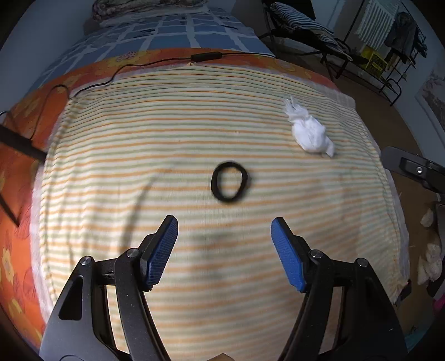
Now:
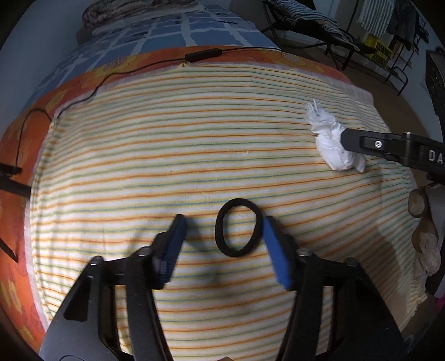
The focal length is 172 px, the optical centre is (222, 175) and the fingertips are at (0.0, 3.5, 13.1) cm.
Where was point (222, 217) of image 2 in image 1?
[216, 174]
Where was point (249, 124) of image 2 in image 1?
[240, 113]
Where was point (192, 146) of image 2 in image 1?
[196, 125]
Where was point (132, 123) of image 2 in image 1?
[148, 105]
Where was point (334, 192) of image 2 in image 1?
[305, 167]
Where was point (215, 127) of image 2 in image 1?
[214, 113]
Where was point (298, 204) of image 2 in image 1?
[275, 172]
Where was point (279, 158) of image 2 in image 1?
[262, 138]
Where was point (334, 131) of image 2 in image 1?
[307, 121]
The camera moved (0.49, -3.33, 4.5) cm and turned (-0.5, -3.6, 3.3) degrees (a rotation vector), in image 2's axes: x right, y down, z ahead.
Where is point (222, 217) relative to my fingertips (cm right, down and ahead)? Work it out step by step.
In image 1: (216, 174)
Lens distortion: small
Corrected for the turn = (216, 174) rotated by (0.5, 3.6, -3.3) degrees = (227, 173)
Shift in y = 173 - 217 = -44 px
Pixels from centre = 173 - 175 = -2 px
Depth = (focal length · move down - pixels from centre · move ahead) / shift = (172 · (-3.33) - (-2) · 4.5) / (-44) = (-572.76 - (-9)) / (-44) = -563.76 / (-44) = 12.8 cm
Right of the camera = (x - centre x) · depth / focal length = (222 - 222) · 12.8 / 172 = 0.0 cm
Down from the camera = (y - centre y) · depth / focal length = (217 - 175) · 12.8 / 172 = 3.1 cm
Offset = (right, down, depth) - fingertips = (0.0, 3.1, 12.8) - (0.0, 3.5, 13.1) = (0.0, -0.4, -0.3) cm
Between the fingers? yes
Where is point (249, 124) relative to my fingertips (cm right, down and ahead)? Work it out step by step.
In image 1: (240, 113)
Lens distortion: too large to triangulate
Depth by eye ≈ 16.5 cm
Right of the camera ≈ 2.7 cm
Down from the camera ≈ -5.1 cm
Offset = (right, down, depth) - fingertips = (2.7, -5.1, 16.5) - (0.0, 3.5, 13.1) = (2.7, -8.6, 3.4) cm
Between the fingers? no
